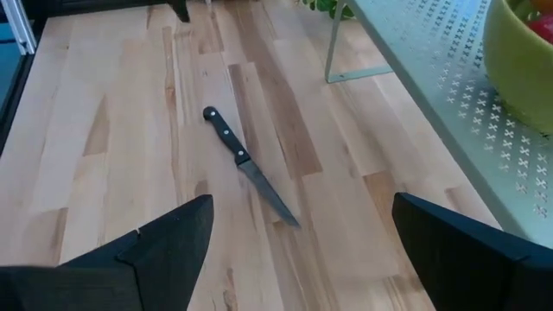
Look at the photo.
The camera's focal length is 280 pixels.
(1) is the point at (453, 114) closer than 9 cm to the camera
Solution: no
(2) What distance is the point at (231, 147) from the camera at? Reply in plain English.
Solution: Measured from the camera, the point at (231, 147) is 36.5 cm away.
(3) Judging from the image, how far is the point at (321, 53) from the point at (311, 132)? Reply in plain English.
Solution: The segment joining the point at (321, 53) and the point at (311, 132) has a length of 17.8 cm.
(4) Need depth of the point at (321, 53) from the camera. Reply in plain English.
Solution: The camera depth at the point at (321, 53) is 48.6 cm.
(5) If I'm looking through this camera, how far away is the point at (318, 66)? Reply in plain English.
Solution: The distance between the lens and the point at (318, 66) is 46.6 cm.
